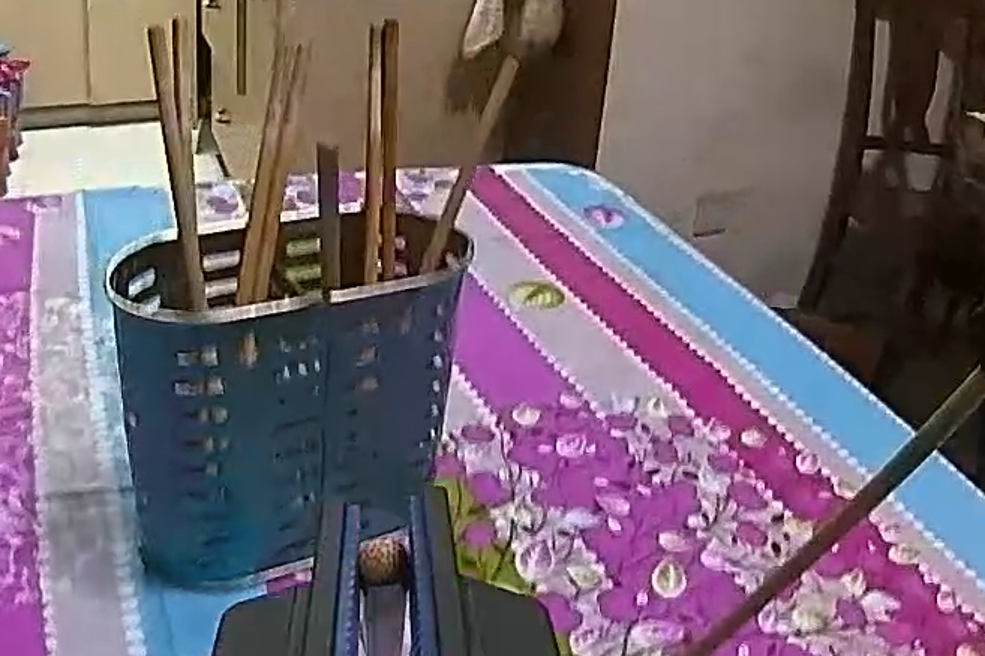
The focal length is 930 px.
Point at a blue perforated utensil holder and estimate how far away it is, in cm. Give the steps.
Location: (260, 415)
Endpoints: (125, 419), (448, 378)
Span in pixels = sqrt((448 - 125)^2 + (419 - 378)^2) = 326 px
Physical span: about 13.7 cm
Distance from the camera = focal length * physical span / span in pixels = 930 * 13.7 / 326 = 39.1 cm
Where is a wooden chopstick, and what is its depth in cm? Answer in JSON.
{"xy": [185, 205], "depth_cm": 36.9}
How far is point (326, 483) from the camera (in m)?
0.391
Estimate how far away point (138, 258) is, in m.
0.375
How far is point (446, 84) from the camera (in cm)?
191.6
